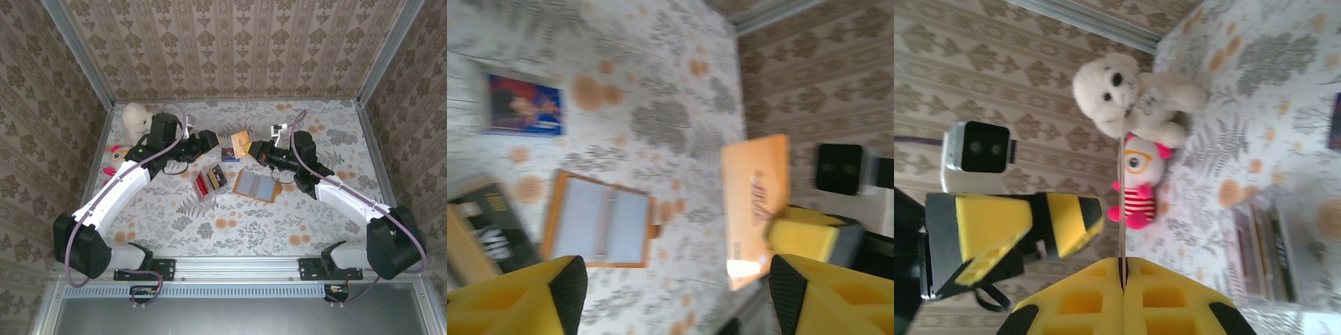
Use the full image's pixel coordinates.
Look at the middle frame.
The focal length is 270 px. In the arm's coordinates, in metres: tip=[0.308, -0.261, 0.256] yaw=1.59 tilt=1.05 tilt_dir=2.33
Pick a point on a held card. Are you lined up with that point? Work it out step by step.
Held card: pixel (754, 202)
Spot straight below the gripper: (489, 242)
Error right in the picture ≈ 0.074 m
Error up in the picture ≈ 0.025 m
Picture right, in the arm's axes = (cos(yaw), sin(yaw)) = (cos(1.59), sin(1.59)) = (-0.019, 1.000)
Picture up, in the arm's axes = (-sin(yaw), cos(yaw)) = (-1.000, -0.019)
Move = error right · picture right + error up · picture up = 0.074 · (-0.019, 1.000) + 0.025 · (-1.000, -0.019) = (-0.026, 0.074) m
Goal = tip + move = (0.308, -0.261) + (-0.026, 0.074) = (0.282, -0.187) m
Length of the move = √((-0.026)² + 0.074²) = 0.078 m
Lined up (within 0.02 m)? 0.078 ≥ 0.02, so no
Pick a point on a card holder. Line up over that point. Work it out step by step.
Card holder: pixel (600, 219)
Spot straight below the gripper: (489, 242)
Error right in the picture ≈ 0.136 m
Error up in the picture ≈ 0.014 m
Picture right, in the arm's axes = (cos(yaw), sin(yaw)) = (cos(1.59), sin(1.59)) = (-0.019, 1.000)
Picture up, in the arm's axes = (-sin(yaw), cos(yaw)) = (-1.000, -0.019)
Move = error right · picture right + error up · picture up = 0.136 · (-0.019, 1.000) + 0.014 · (-1.000, -0.019) = (-0.017, 0.136) m
Goal = tip + move = (0.308, -0.261) + (-0.017, 0.136) = (0.291, -0.125) m
Length of the move = √((-0.017)² + 0.136²) = 0.137 m
Already lined up (within 0.02 m)? 0.137 ≥ 0.02, so no
